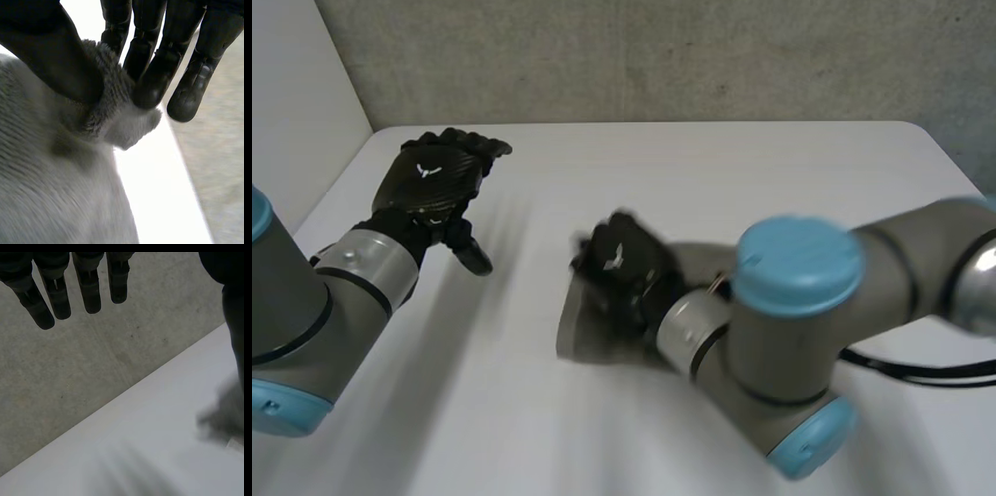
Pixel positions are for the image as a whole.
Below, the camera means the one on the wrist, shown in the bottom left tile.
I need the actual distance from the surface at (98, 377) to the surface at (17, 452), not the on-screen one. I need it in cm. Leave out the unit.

32.9

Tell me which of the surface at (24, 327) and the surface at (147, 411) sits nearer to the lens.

surface at (147, 411)

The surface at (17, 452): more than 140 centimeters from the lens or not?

No

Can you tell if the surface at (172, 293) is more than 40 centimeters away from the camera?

Yes

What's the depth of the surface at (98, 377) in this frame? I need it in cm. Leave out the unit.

66.4

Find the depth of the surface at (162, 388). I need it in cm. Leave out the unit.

56.2

